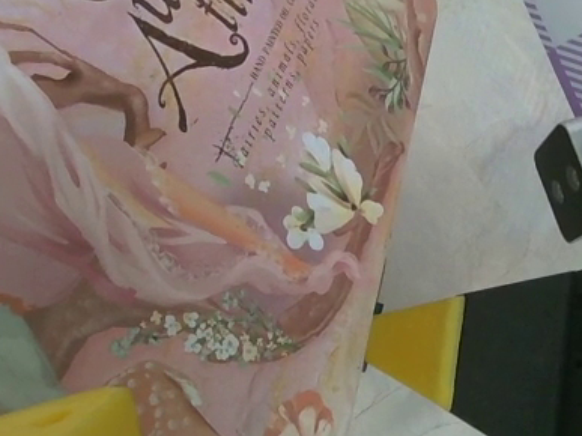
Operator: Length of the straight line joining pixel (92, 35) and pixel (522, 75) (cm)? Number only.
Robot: 42.5
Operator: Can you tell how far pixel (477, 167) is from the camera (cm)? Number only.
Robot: 38.3
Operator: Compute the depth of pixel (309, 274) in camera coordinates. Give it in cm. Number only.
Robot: 15.0
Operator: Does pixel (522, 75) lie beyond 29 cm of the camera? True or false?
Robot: True.
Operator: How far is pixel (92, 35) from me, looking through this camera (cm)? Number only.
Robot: 13.3
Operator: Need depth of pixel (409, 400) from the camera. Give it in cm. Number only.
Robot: 27.9
